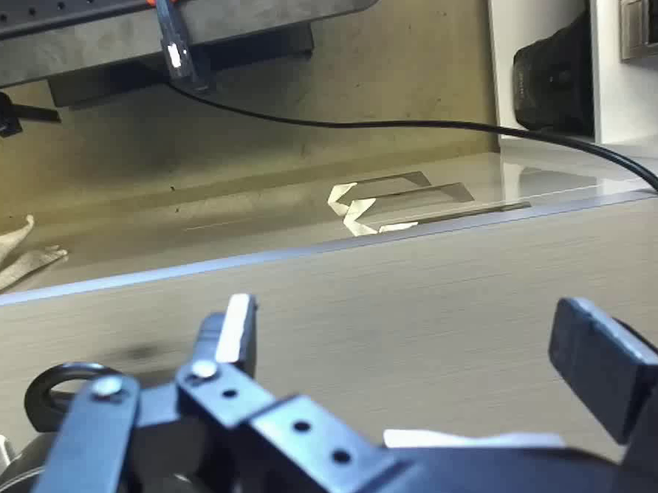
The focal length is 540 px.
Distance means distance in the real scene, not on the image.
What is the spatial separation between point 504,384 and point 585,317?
15.28 inches

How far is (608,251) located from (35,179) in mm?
1310

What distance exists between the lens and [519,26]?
1213 millimetres

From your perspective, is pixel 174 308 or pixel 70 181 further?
pixel 70 181

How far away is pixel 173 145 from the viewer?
1.334 metres

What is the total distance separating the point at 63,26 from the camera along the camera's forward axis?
511mm

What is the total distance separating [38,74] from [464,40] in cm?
105.2

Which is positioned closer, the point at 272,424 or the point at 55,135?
the point at 272,424

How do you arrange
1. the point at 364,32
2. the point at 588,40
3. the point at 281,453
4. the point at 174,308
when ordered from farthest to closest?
1. the point at 364,32
2. the point at 588,40
3. the point at 174,308
4. the point at 281,453

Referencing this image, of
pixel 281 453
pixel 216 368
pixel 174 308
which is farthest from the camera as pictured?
pixel 174 308

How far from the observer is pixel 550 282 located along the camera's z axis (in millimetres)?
485

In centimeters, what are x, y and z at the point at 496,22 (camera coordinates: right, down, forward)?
(37.1, -49.8, 123.4)

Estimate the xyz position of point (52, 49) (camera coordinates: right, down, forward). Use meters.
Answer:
(-0.267, -0.191, 0.514)

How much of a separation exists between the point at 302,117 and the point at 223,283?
0.940 m

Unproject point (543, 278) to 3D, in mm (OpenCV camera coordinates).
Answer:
(186, 28, 482)

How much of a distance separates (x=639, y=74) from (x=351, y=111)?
2.046 ft

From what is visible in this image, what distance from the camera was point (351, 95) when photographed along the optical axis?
1329mm

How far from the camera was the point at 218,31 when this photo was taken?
0.508 metres

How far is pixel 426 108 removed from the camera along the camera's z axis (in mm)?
1348

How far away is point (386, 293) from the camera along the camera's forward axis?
0.474 metres

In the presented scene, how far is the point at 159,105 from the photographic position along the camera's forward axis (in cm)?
131.3

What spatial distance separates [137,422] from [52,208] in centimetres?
142.6
